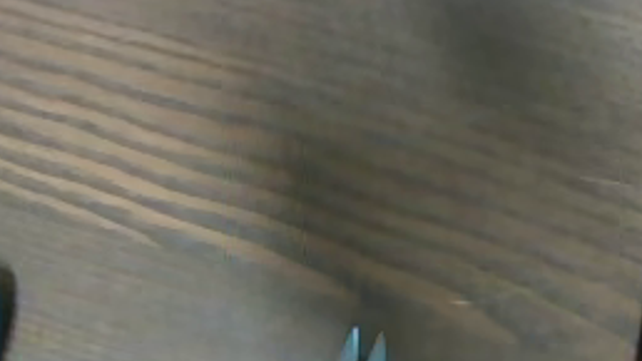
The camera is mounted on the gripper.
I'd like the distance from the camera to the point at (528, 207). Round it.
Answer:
30 cm
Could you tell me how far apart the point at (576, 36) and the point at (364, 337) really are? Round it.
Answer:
15 cm
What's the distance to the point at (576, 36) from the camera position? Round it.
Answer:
32 cm
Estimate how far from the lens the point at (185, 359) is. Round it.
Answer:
29 cm
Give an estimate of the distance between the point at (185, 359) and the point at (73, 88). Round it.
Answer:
11 cm
